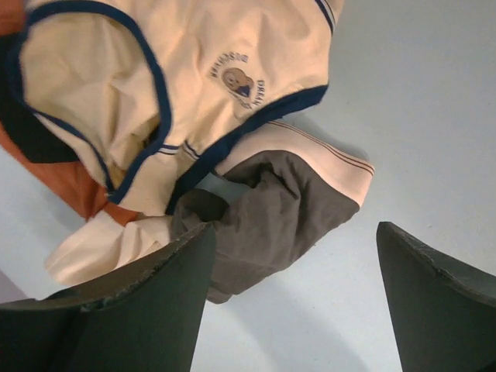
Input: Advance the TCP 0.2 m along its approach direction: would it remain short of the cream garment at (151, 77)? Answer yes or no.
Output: no
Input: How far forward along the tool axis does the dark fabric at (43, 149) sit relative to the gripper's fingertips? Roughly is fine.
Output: 0.11 m
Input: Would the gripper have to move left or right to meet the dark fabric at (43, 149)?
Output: left
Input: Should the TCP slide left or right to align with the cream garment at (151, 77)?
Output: left
